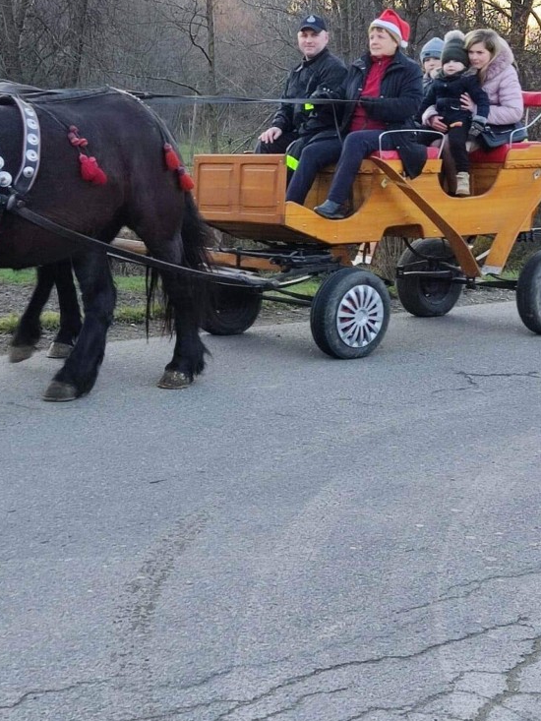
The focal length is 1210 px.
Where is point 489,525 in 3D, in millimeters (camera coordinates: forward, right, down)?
(4349, 779, 588)

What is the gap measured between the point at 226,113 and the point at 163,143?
9076 mm

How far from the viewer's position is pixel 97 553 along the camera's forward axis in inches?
156

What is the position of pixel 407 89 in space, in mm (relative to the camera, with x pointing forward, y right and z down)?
(7456, 847, -1676)

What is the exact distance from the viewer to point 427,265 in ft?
29.2

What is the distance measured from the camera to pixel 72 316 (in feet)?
23.1

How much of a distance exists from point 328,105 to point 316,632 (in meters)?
4.91

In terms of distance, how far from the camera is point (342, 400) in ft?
20.4

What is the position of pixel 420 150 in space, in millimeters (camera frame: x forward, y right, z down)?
(7545, 935, -1313)

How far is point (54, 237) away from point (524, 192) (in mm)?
3725

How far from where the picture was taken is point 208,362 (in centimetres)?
719

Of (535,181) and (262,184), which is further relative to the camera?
(535,181)

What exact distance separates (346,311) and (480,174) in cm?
177

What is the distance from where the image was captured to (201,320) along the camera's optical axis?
684cm

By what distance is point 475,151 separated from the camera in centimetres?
836

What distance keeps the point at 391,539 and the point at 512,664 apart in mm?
981

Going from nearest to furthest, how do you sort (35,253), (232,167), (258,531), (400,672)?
(400,672) → (258,531) → (35,253) → (232,167)

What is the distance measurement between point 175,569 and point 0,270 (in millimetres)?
7326

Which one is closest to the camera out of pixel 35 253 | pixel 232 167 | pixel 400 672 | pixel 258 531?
pixel 400 672

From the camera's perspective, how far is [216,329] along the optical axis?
790cm

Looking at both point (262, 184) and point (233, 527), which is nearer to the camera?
point (233, 527)

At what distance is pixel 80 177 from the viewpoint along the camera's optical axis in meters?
6.07
